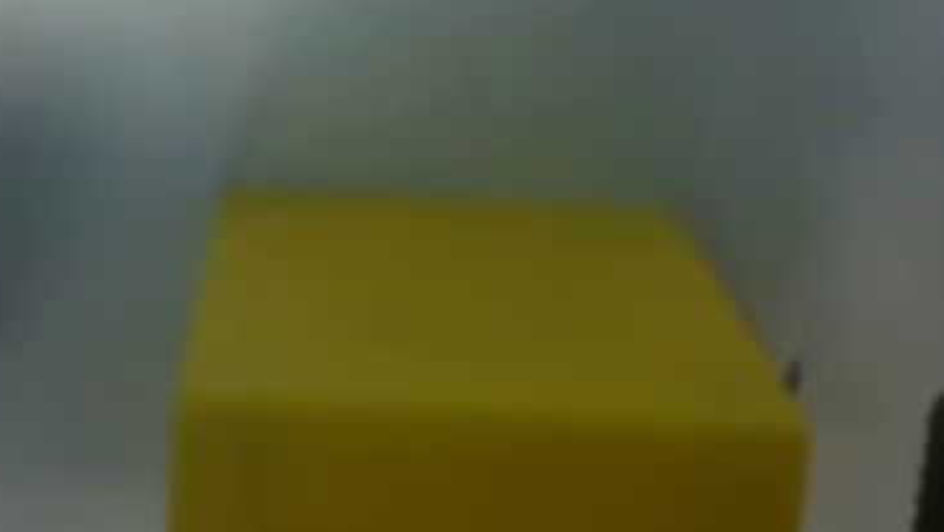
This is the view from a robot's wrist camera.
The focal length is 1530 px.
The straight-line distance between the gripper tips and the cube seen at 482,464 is 1.1 inches.
